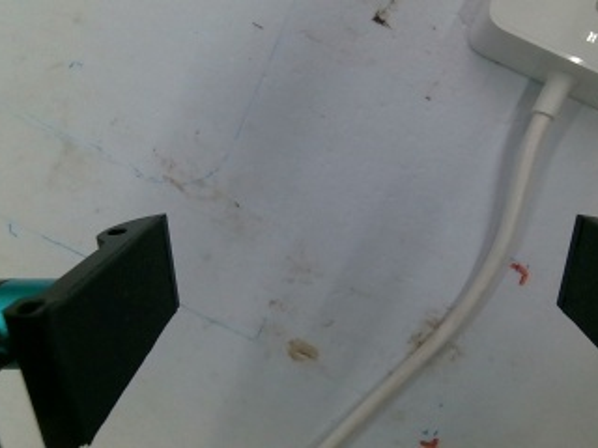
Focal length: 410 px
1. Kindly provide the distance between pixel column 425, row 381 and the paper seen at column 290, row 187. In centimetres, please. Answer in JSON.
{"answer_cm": 11.6}
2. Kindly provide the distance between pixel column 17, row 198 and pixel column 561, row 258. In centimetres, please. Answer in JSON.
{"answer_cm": 27.4}
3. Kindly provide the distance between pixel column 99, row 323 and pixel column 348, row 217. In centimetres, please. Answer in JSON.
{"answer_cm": 13.7}
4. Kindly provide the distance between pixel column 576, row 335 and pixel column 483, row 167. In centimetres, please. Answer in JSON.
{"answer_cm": 9.1}
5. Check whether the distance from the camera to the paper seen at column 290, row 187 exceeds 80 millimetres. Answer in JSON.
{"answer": true}
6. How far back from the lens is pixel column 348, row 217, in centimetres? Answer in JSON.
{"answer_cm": 19.4}
